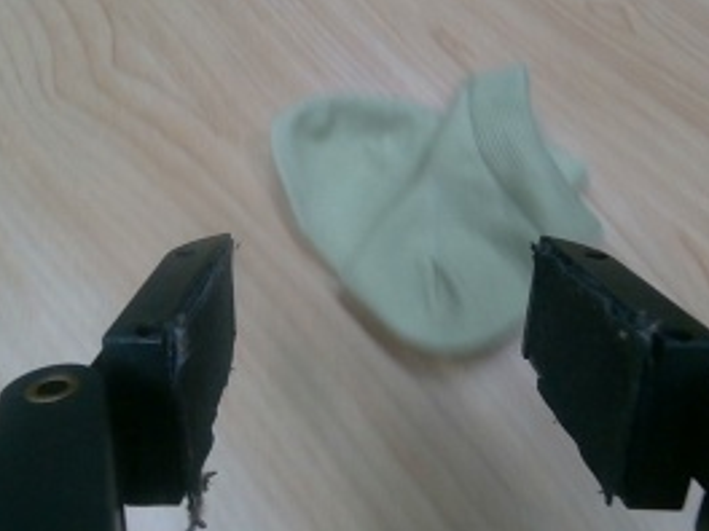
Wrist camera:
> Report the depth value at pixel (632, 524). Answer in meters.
about 0.16 m
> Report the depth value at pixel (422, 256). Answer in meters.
about 0.18 m
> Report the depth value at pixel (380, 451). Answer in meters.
about 0.17 m
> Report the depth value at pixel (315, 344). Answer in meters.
about 0.18 m
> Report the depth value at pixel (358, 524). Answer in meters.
about 0.16 m
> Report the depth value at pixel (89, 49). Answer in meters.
about 0.23 m
